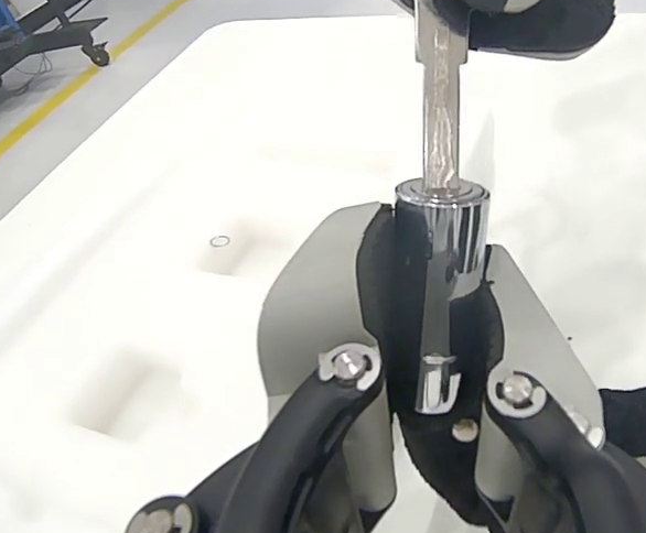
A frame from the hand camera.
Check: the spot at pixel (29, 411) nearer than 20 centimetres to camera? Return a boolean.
False
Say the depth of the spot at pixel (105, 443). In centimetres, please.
About 22.9 centimetres.
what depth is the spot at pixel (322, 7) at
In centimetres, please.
About 243.1 centimetres.
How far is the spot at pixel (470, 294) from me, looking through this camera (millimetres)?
About 106 millimetres.
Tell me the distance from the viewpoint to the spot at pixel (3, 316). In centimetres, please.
About 29.0 centimetres.
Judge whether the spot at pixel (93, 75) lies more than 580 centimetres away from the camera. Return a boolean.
False
